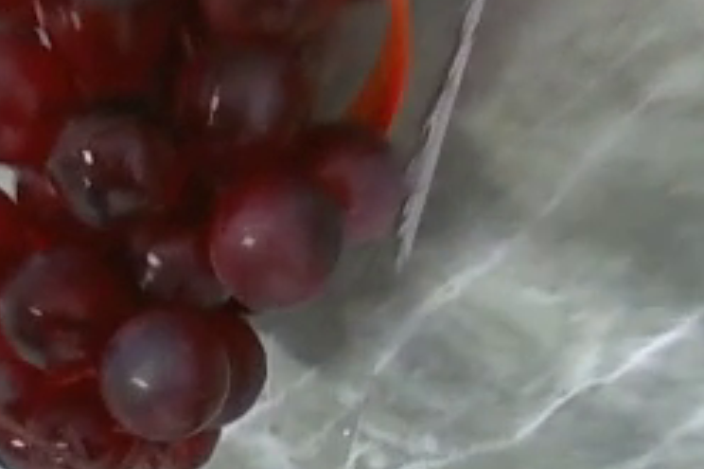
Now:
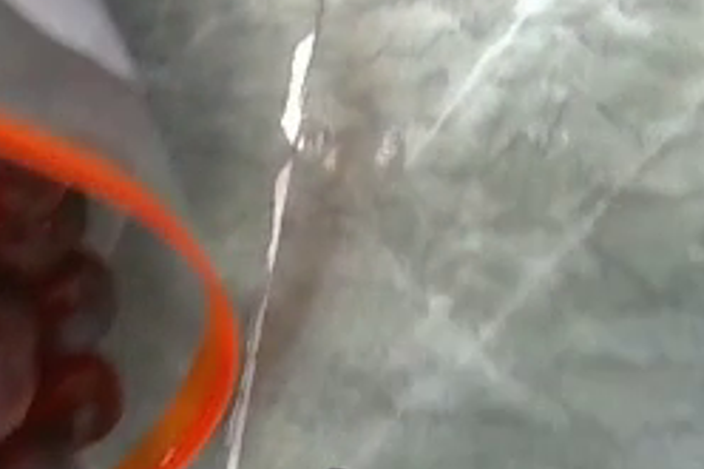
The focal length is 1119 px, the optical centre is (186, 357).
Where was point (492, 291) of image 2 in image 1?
out of view
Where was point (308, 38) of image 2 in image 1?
out of view
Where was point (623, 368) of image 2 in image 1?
out of view
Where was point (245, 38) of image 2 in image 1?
out of view
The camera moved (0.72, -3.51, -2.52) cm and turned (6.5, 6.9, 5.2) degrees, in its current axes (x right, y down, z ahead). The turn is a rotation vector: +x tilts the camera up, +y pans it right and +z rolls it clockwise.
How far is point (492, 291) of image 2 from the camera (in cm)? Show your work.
In image 1: out of view, so can't triangulate
Depth by eye ~ 19.2 cm
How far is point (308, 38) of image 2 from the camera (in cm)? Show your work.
In image 1: out of view, so can't triangulate
Depth by eye ~ 19.1 cm
